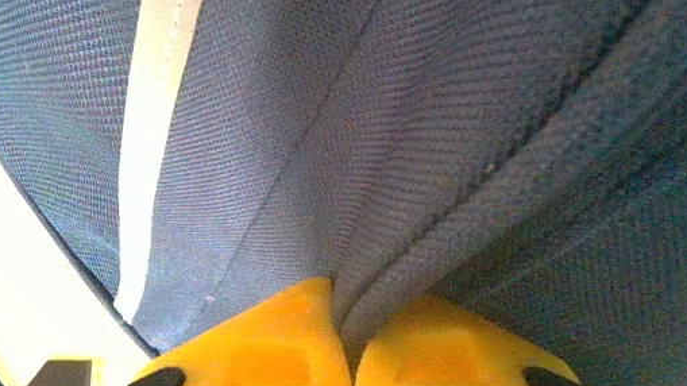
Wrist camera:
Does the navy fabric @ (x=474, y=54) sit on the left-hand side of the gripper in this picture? no
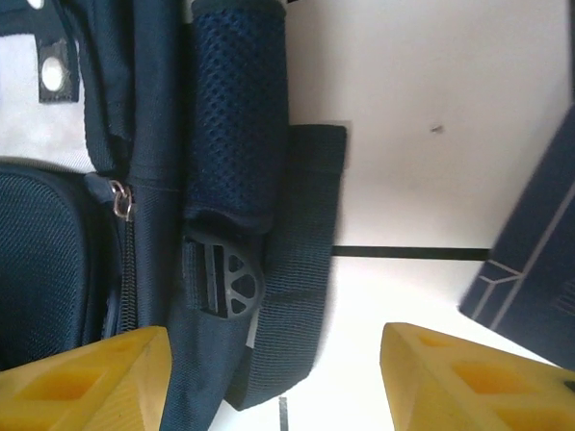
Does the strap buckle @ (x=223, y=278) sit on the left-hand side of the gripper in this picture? yes
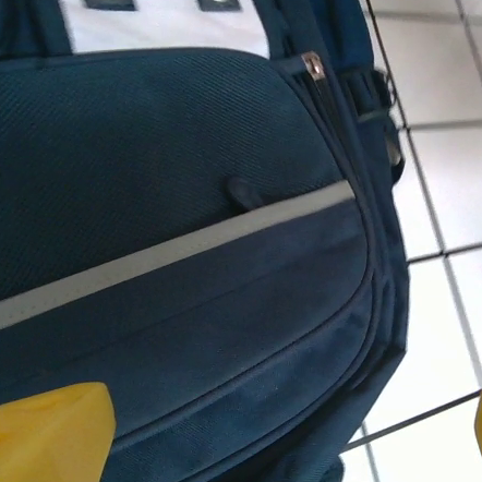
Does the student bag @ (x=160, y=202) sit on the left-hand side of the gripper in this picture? yes
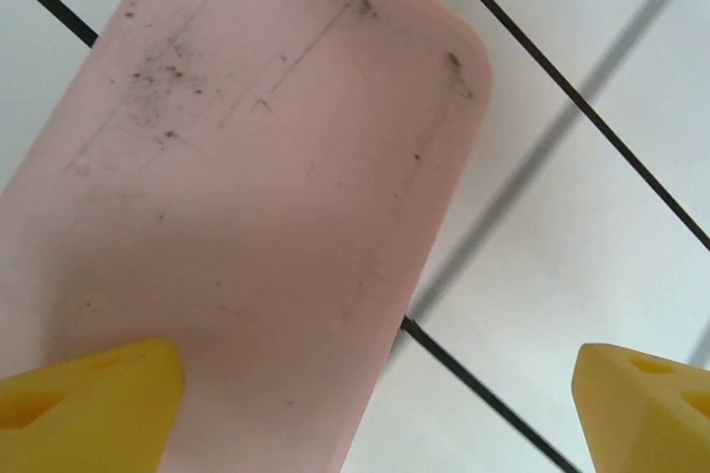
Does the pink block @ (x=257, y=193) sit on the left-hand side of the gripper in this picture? yes
